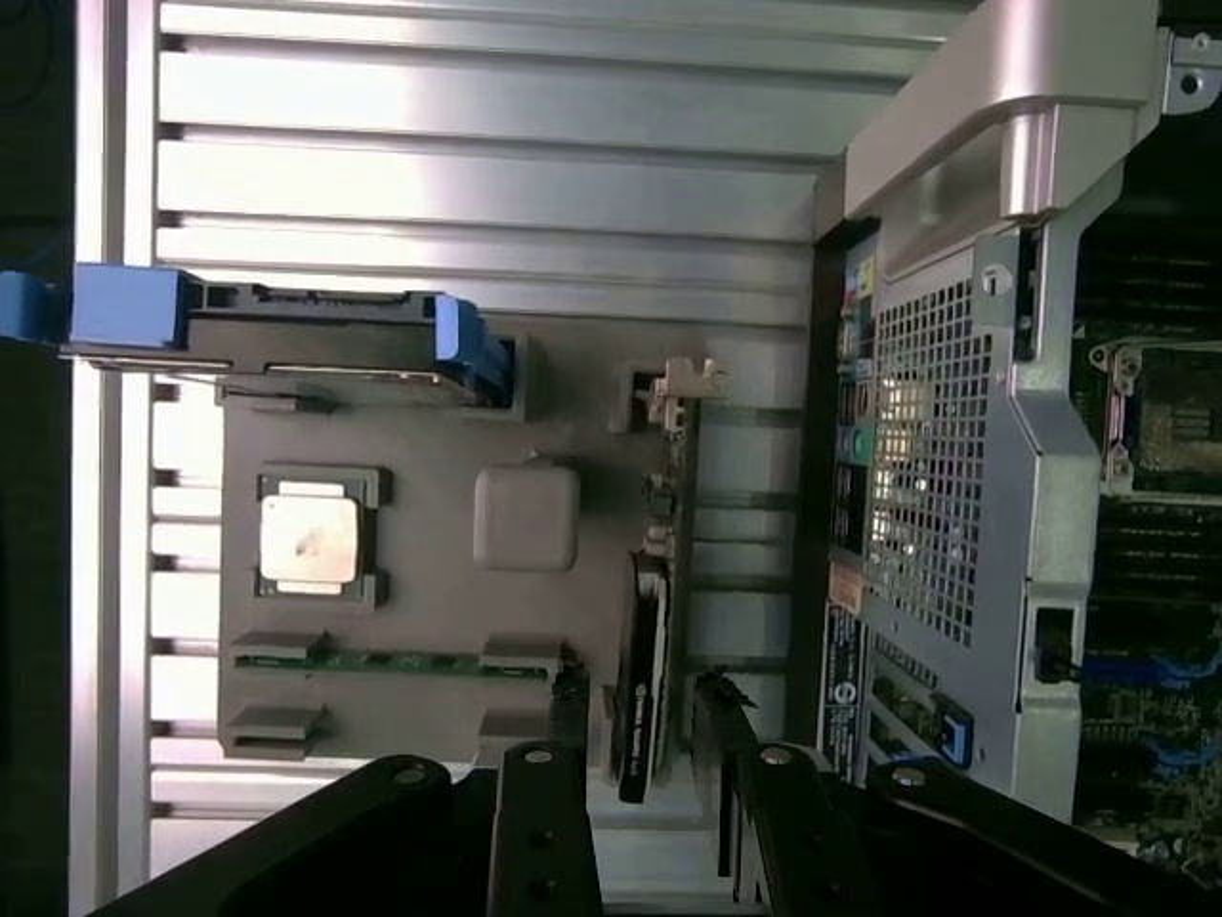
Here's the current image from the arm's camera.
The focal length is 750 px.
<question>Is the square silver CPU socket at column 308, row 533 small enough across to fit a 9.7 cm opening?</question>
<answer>Yes</answer>
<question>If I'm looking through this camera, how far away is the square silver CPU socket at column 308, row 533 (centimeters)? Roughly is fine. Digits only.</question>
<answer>33</answer>
